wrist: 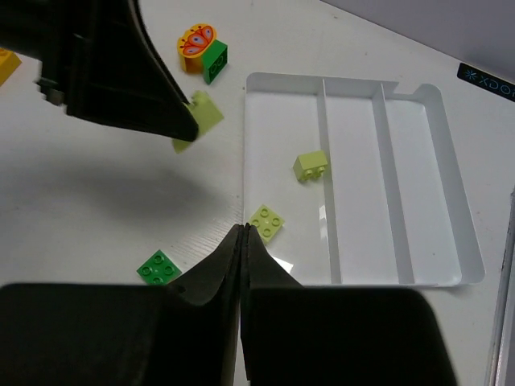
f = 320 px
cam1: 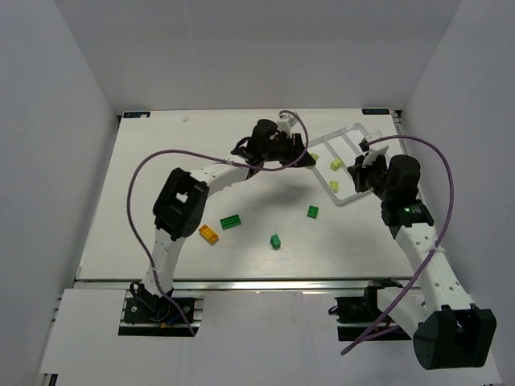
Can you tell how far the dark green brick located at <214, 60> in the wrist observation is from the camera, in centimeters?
It's 40.8 centimetres away.
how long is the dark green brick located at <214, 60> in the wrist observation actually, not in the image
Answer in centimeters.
Around 5.1 centimetres, longest side.
